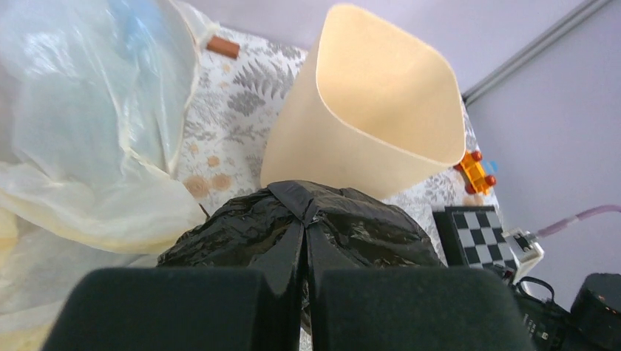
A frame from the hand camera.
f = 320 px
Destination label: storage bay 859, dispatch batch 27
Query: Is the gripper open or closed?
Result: The gripper is closed.
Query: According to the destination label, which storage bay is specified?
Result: The label specifies storage bay 859.
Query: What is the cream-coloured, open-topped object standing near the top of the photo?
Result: It is a bin.
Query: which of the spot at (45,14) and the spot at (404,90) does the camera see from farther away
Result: The spot at (404,90).
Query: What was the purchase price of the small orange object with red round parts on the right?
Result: The photo cannot show that.
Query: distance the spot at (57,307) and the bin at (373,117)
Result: 52.3 cm.
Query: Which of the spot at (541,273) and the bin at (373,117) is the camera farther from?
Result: The spot at (541,273).
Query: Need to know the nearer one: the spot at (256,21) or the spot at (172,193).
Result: The spot at (172,193).
